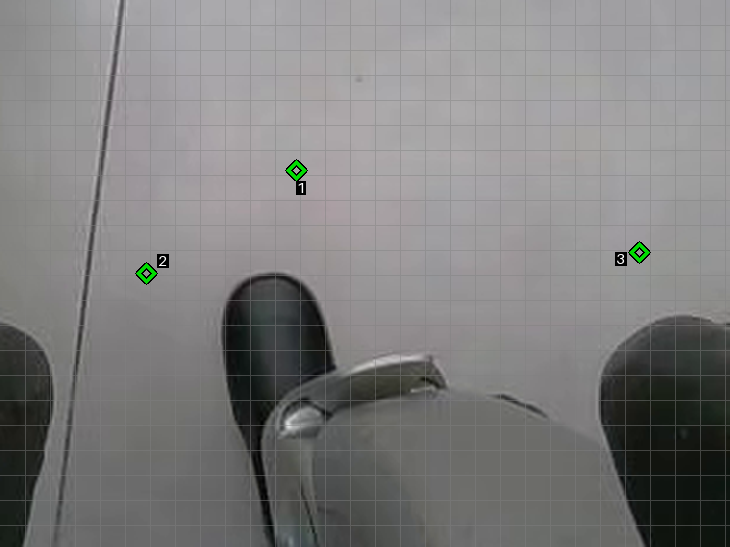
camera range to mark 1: 62 cm
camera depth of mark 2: 61 cm
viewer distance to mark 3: 65 cm
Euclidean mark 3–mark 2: 32 cm
